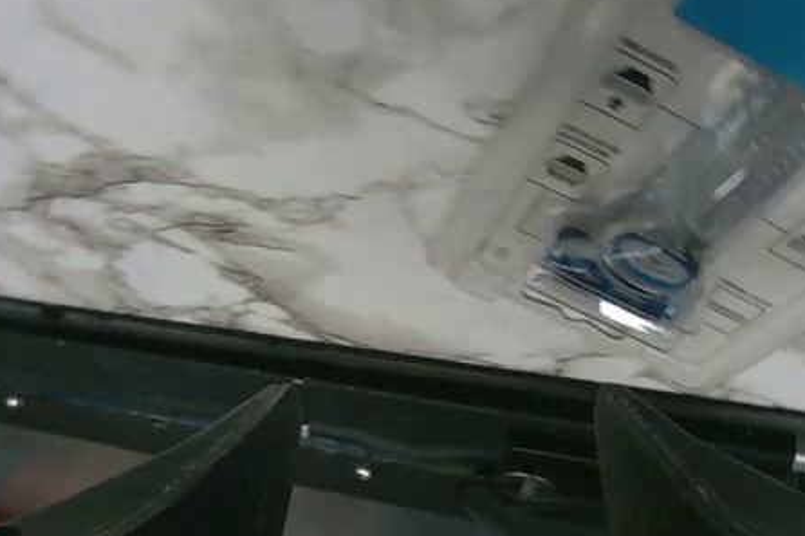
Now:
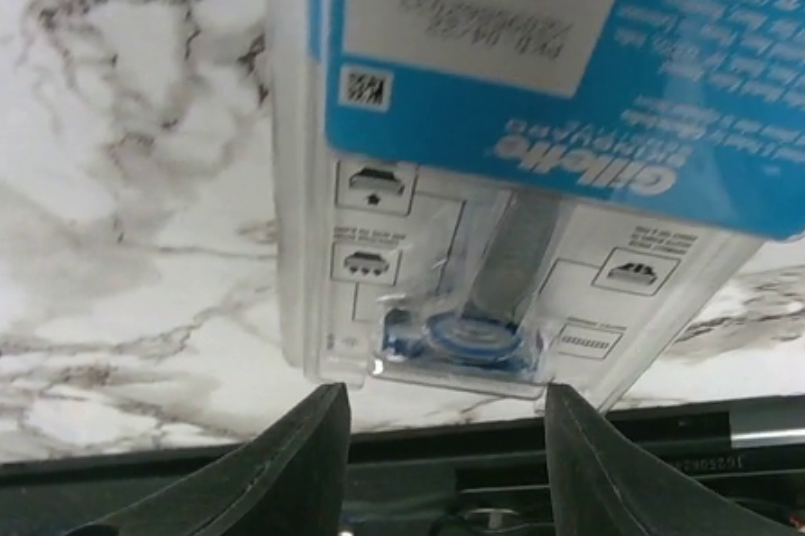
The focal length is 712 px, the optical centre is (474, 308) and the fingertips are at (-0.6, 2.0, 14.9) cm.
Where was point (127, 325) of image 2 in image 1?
[287, 179]
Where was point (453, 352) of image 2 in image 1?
[626, 276]
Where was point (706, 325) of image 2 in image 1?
out of view
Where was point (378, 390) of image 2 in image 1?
[494, 315]
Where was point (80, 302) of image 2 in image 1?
[259, 140]
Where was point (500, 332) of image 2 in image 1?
[677, 268]
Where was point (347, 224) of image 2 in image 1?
[576, 123]
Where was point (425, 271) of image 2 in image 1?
[619, 193]
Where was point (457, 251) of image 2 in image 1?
[668, 176]
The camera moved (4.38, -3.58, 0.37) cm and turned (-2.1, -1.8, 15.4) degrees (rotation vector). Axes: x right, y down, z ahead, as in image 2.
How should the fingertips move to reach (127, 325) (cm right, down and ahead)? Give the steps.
Same point in image 1: (287, 179)
Lens distortion: small
With the camera's turn undone = (287, 179) rotated by (2.1, 1.8, -15.4) degrees = (279, 205)
Disparity in x = 279 - 127 = 152 px
Pixels from centre = 279 - 474 = -195 px
Depth = (focal length * move right - pixels from centre * move ahead) / disparity = (712 * 4.38 - (-195) * 0.37) / 152 = (3118.56 - (-72.15)) / 152 = 3190.71 / 152 = 21.0 cm
Right of the camera = (x - centre x) * depth / focal length = (127 - 474) * 21.0 / 712 = -10.2 cm
Down from the camera = (y - centre y) * depth / focal length = (325 - 308) * 21.0 / 712 = 0.5 cm
From the fingertips = (right, down, depth) - fingertips = (-10.2, 0.5, 21.0) - (-0.6, 2.0, 14.9) = (-9.6, -1.5, 6.1) cm
Between the fingers? no
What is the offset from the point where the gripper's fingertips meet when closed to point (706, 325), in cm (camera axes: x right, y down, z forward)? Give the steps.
Same point in image 1: out of view, so can't triangulate
Depth ≈ 18.9 cm
Right of the camera = (x - centre x) * depth / focal length = (706 - 474) * 18.9 / 712 = 6.2 cm
Down from the camera = (y - centre y) * depth / focal length = (325 - 308) * 18.9 / 712 = 0.5 cm
From the fingertips = (right, down, depth) - fingertips = (6.2, 0.5, 18.9) - (-0.6, 2.0, 14.9) = (6.8, -1.5, 4.0) cm
Between the fingers? no
